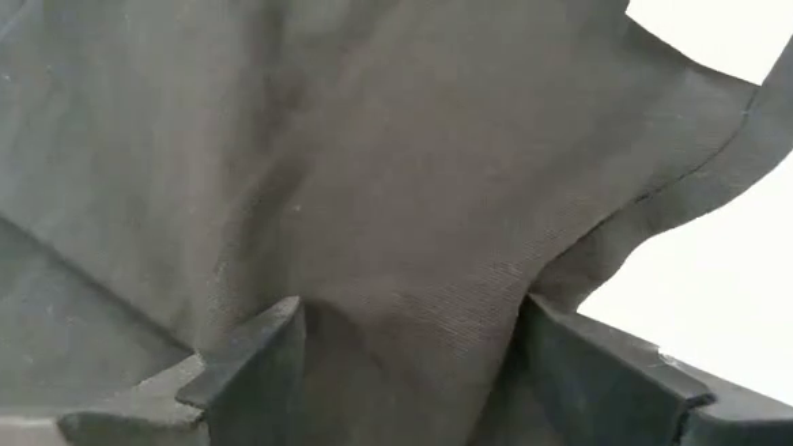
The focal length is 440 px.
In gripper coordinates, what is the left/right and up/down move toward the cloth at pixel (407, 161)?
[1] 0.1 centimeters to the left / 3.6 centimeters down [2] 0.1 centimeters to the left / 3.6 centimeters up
[2] 0.1 centimeters to the left / 3.6 centimeters up

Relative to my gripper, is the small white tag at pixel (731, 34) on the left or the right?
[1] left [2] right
[2] right

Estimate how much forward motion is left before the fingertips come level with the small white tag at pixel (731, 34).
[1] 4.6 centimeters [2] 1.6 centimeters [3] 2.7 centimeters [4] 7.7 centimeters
[1] 4.6 centimeters

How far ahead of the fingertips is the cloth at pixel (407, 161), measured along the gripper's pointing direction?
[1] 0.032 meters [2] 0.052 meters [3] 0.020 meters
[1] 0.032 meters

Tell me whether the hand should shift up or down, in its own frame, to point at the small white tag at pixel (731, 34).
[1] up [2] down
[1] up

